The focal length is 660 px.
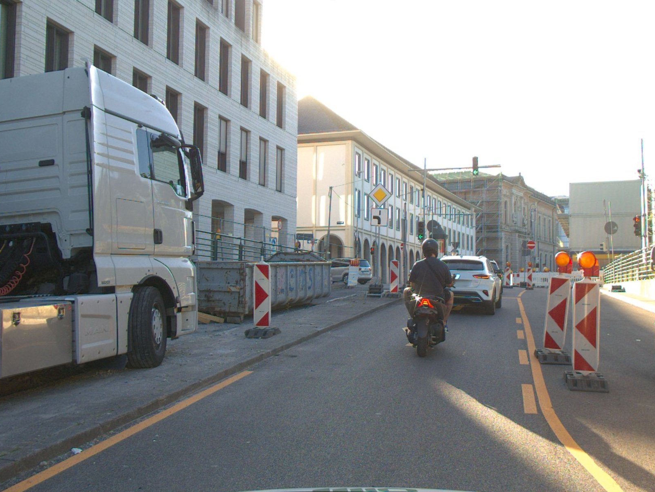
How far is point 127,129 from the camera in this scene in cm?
795

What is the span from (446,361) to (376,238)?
1998 inches

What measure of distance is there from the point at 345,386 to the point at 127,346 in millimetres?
2516

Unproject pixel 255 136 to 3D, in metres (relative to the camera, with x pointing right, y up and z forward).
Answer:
(-3.94, 5.73, 36.19)

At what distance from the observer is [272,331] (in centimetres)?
1126

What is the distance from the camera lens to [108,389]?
679 cm

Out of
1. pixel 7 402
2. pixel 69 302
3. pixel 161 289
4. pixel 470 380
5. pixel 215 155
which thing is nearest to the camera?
pixel 7 402

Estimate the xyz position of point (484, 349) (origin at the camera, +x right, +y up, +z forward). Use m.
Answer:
(2.51, -1.58, 10.60)

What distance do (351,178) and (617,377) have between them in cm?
4555

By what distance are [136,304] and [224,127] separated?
86.9 ft

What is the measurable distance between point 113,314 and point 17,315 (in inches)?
56.2

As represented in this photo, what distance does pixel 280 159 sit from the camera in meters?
40.2

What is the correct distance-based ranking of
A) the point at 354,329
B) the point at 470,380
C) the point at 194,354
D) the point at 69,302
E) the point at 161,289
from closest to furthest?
1. the point at 69,302
2. the point at 470,380
3. the point at 161,289
4. the point at 194,354
5. the point at 354,329

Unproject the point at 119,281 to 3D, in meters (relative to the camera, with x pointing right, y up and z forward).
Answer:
(-2.34, -0.38, 7.45)

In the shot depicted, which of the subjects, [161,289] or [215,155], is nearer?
[161,289]

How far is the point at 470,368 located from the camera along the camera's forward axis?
8803 mm

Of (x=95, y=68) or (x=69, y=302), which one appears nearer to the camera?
(x=69, y=302)

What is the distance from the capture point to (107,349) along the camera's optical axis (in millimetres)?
7198

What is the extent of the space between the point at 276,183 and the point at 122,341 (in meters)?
31.7

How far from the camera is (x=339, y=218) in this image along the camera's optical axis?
2110 inches

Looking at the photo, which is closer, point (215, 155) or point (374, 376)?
point (374, 376)

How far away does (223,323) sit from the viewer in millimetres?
14524

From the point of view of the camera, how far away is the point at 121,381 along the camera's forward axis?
729 centimetres
